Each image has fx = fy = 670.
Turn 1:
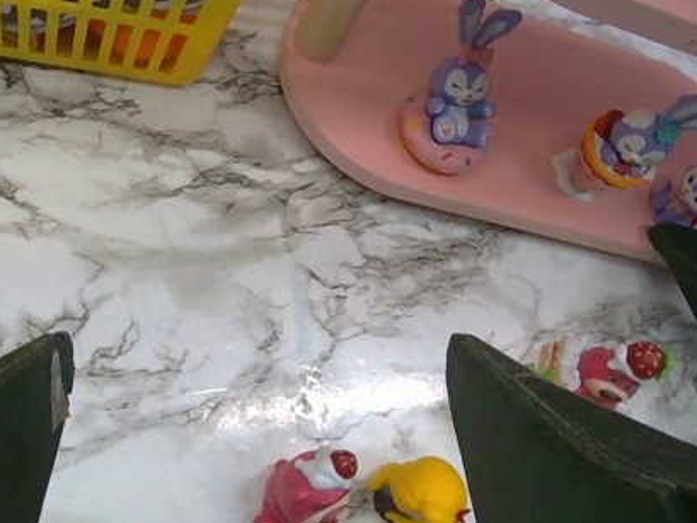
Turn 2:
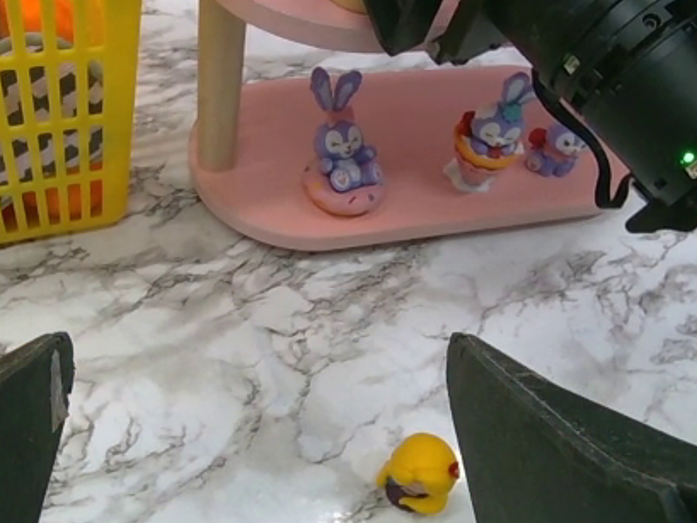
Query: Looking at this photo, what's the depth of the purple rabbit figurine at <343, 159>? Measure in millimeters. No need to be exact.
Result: 482 mm
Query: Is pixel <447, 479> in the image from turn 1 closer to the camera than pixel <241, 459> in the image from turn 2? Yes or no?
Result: yes
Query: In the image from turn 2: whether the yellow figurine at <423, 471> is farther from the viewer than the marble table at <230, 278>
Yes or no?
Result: no
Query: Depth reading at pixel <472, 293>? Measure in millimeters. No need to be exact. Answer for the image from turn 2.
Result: 507 mm
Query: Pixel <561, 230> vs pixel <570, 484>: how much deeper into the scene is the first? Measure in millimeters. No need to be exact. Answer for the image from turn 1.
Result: 366 mm
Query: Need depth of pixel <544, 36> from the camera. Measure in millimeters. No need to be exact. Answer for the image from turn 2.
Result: 264 mm
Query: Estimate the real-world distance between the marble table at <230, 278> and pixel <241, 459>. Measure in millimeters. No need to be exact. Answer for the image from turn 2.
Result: 134 mm
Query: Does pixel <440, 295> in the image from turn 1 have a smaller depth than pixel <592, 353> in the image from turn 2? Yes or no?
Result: yes
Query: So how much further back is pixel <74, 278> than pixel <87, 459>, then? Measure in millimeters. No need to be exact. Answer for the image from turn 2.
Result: 73 mm
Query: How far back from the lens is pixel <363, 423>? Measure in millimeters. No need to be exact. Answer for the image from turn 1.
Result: 375 mm
